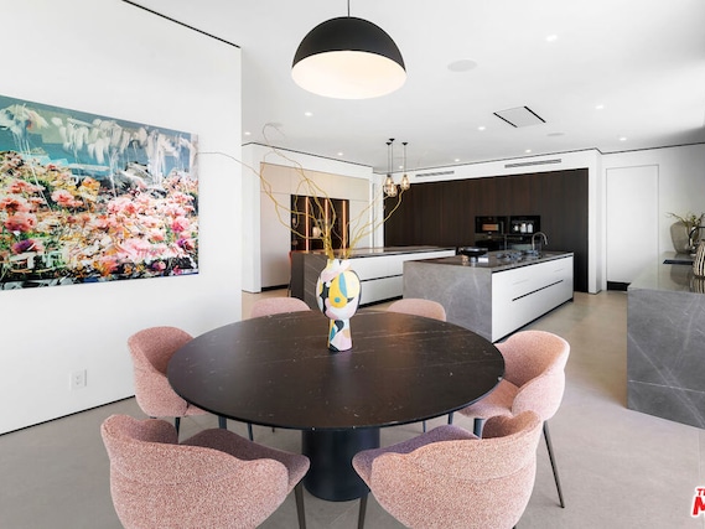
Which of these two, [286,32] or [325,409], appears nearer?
[325,409]

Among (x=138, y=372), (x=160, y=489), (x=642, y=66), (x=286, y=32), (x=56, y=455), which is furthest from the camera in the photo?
(x=642, y=66)

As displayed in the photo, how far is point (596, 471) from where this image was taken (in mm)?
2130

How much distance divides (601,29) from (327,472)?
3892mm

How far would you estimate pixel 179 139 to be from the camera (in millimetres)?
3177

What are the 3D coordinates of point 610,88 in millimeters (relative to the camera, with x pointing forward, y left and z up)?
(4615, -2969, 2025)

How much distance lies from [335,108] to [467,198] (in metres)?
5.30

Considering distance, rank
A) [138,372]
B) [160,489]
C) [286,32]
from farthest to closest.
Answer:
[286,32] → [138,372] → [160,489]

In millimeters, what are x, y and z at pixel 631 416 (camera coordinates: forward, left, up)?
(2774, -1931, -1056)

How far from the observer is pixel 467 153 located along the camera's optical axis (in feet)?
27.4

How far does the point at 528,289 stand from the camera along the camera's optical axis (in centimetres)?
517

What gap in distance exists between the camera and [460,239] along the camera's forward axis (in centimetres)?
989

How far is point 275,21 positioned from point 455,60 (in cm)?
174

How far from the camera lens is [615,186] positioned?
826 centimetres

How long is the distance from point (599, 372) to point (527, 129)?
423 cm

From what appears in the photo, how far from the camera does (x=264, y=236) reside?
25.4ft

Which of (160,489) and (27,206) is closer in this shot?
(160,489)

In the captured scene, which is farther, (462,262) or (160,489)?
(462,262)

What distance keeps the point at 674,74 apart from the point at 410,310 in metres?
4.09

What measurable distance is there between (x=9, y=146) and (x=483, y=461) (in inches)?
119

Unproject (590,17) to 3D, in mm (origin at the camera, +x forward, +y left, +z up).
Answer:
(3120, -1852, 1919)

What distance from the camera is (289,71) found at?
4.13 metres

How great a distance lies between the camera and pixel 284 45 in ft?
11.8
